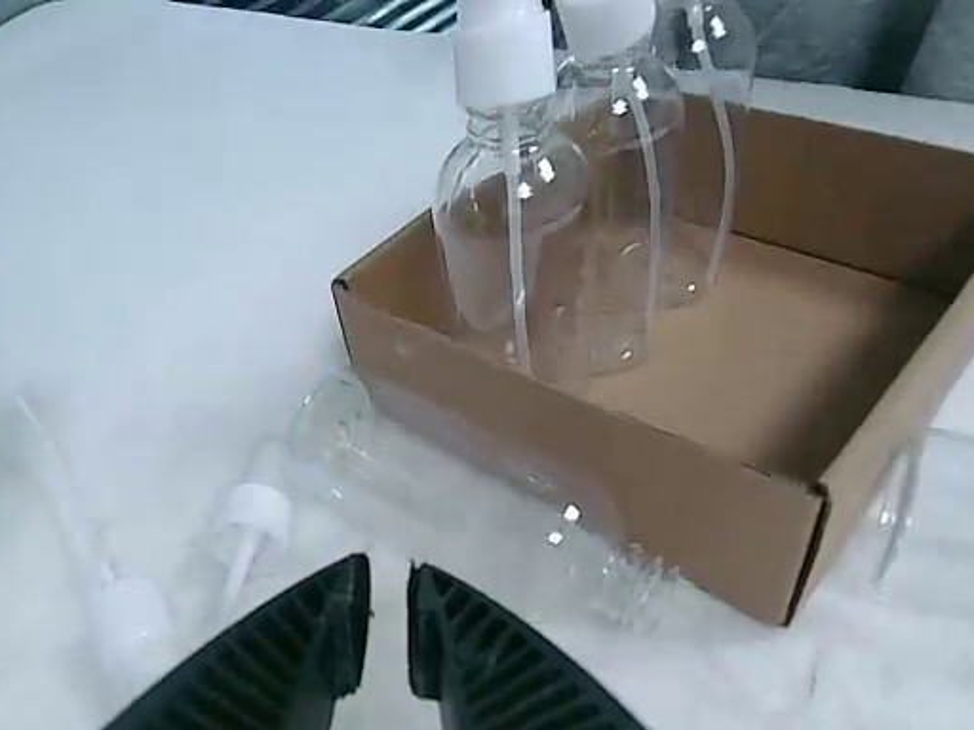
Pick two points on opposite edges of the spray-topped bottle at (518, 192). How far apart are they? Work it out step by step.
True span ~ 3.7 cm
Edge pixels: (436, 192), (584, 192)
Apparent span = 584 - 436 = 148 px
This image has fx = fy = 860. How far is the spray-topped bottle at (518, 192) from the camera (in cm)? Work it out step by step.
Depth = focal length * true span / apparent span = 860 * 3.7 / 148 = 21.5 cm
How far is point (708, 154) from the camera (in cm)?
28.1
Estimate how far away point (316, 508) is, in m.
0.272
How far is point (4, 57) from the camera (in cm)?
56.8
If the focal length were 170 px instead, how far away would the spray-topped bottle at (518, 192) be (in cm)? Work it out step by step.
Depth = focal length * true span / apparent span = 170 * 3.7 / 148 = 4.2 cm
